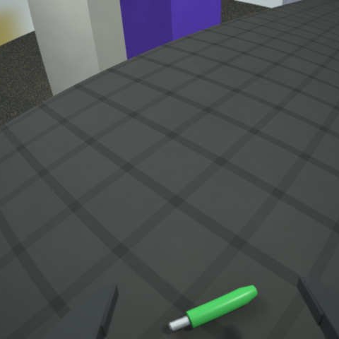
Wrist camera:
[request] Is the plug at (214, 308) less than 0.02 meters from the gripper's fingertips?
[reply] no
